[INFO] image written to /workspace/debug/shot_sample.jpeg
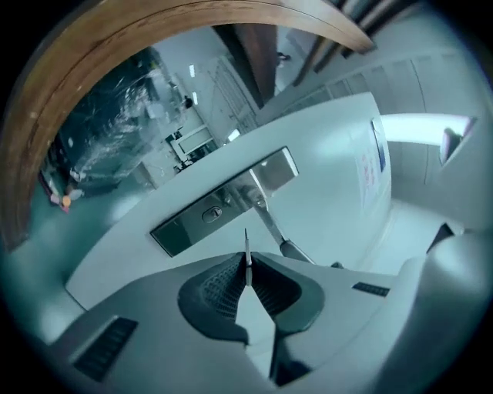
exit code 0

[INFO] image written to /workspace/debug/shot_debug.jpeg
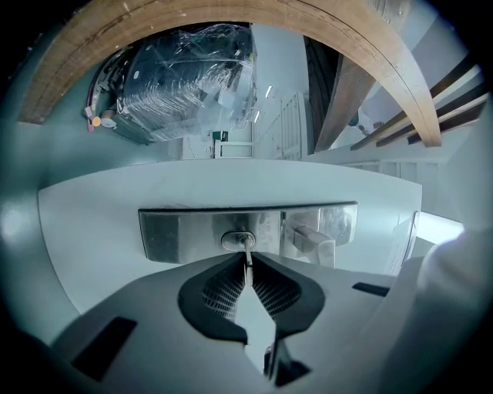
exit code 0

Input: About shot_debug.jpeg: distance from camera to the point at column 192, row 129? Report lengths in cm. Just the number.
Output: 80.2
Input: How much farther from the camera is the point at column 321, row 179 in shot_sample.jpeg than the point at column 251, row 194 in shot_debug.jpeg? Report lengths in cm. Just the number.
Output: 16.4
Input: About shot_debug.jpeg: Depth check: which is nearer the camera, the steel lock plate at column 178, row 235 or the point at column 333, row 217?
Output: steel lock plate at column 178, row 235
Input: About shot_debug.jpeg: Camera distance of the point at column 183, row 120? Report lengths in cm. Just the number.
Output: 64.7
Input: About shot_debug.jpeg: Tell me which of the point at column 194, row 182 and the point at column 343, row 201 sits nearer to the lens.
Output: point at column 194, row 182
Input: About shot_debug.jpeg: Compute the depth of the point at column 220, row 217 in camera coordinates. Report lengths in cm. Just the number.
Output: 12.4
